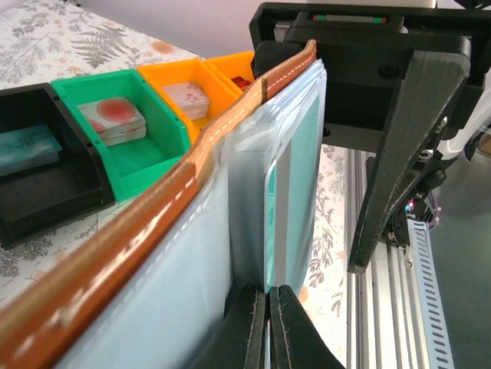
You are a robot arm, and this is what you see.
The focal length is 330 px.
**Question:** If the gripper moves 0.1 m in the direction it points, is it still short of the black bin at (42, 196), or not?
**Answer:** yes

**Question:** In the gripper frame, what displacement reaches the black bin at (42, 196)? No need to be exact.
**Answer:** 0.28 m left; 0.12 m down; 0.29 m forward

